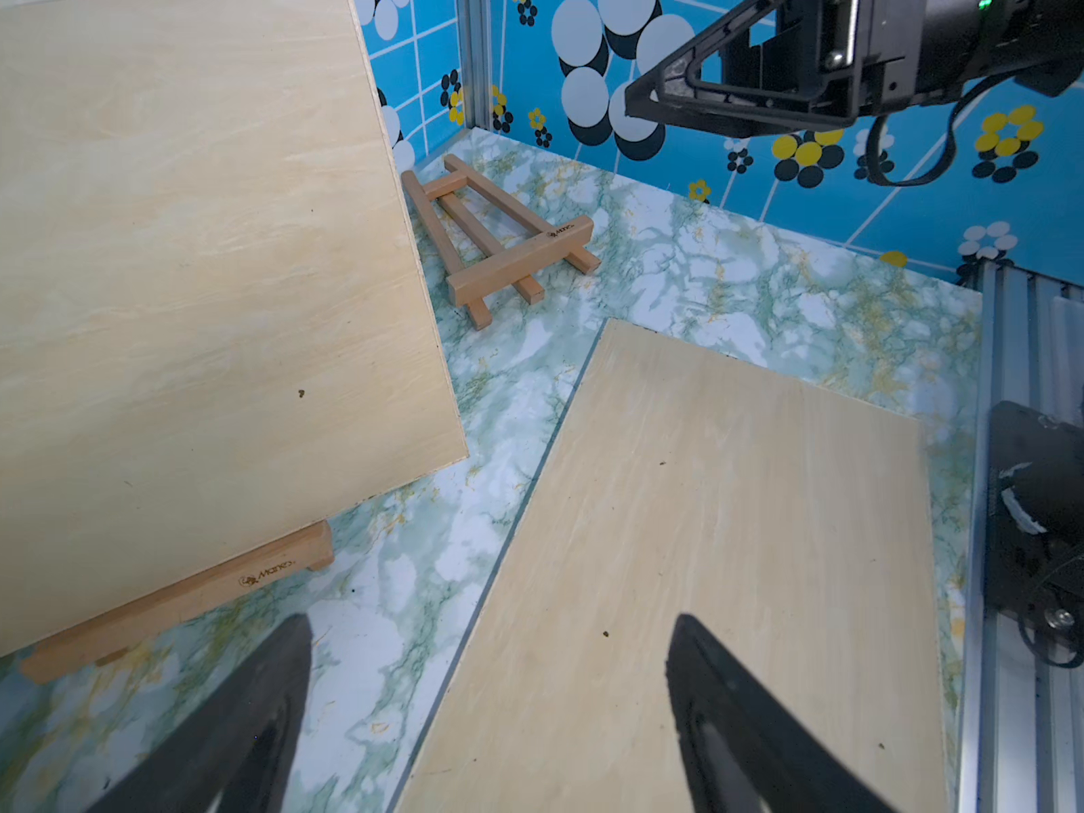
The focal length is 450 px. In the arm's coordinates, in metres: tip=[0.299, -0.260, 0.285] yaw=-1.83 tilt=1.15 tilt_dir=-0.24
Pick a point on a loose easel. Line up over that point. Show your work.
Loose easel: pixel (517, 257)
Going straight down, the gripper lands at: (497, 730)
Gap right in the image: about 0.034 m
Gap up in the image: about 0.396 m
Image right, in the arm's axes = (cos(yaw), sin(yaw)) = (cos(-1.83), sin(-1.83)) = (-0.256, -0.967)
Image up, in the arm's axes = (-sin(yaw), cos(yaw)) = (0.967, -0.256)
Move = gap right * image right + gap up * image up = 0.034 * (-0.256, -0.967) + 0.396 * (0.967, -0.256) = (0.374, -0.134) m
New position = tip + move = (0.299, -0.260) + (0.374, -0.134) = (0.673, -0.394) m
Length of the move = sqrt(0.374^2 + (-0.134)^2) = 0.397 m
Lined up before moving (within 0.02 m)? 0.397 >= 0.02, so no
